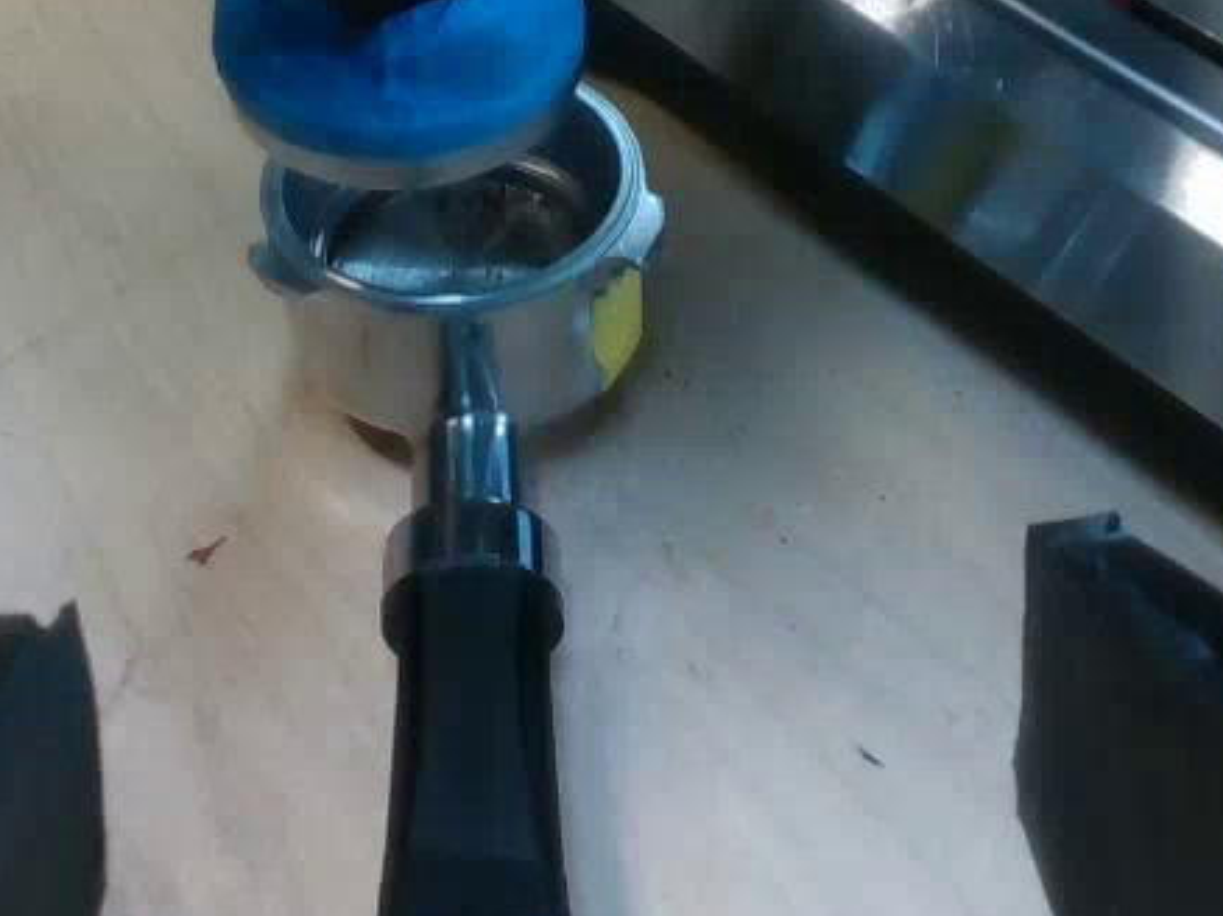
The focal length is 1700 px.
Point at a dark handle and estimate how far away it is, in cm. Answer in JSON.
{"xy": [470, 878], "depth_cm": 20.7}
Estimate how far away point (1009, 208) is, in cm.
26.5
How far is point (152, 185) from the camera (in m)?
0.317
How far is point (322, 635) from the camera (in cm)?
25.7
